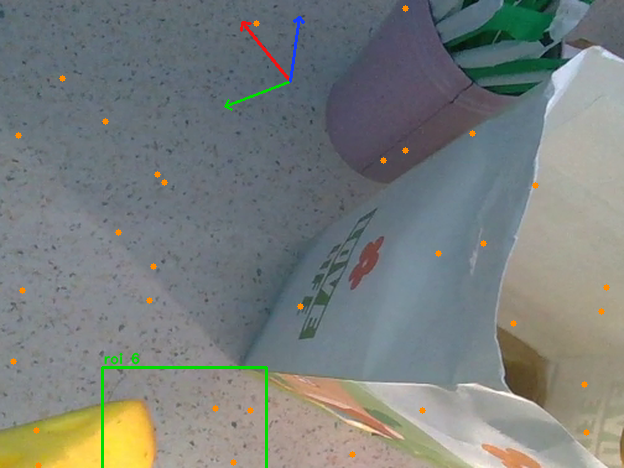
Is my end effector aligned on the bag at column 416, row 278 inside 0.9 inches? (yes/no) Yes
